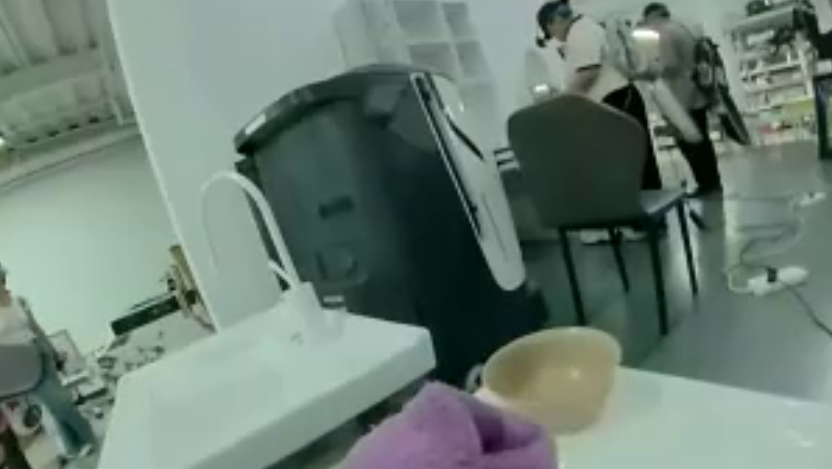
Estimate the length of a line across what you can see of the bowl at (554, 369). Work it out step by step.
True size ≈ 9.7 cm
Edge pixels: (506, 343), (607, 398)
Size in pixels = √((607 - 506)² + (398 - 343)²) = 115 px
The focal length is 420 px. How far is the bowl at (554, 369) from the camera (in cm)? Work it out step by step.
Distance = focal length × true size / size in pixels = 420 × 9.7 / 115 = 35.4 cm
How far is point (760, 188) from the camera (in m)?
2.17
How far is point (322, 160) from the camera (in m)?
1.03
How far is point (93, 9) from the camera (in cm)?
195.0
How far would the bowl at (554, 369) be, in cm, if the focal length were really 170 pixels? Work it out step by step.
Distance = focal length × true size / size in pixels = 170 × 9.7 / 115 = 14.3 cm
